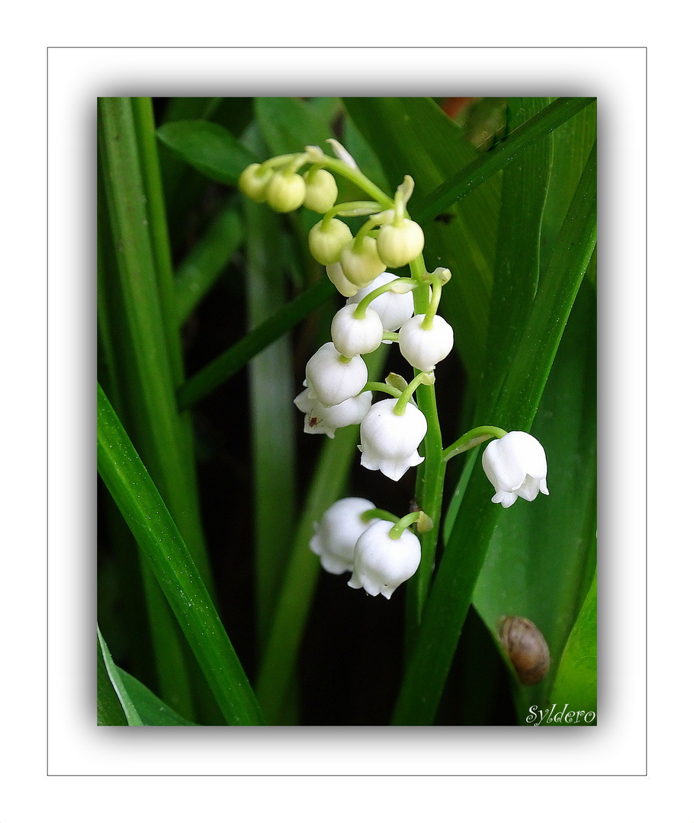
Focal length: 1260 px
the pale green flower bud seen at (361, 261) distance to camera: 130 millimeters
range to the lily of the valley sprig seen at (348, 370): 138 millimeters
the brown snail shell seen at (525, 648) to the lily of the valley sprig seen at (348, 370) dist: 57 millimeters
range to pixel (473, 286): 172 millimeters
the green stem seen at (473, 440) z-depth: 153 millimeters
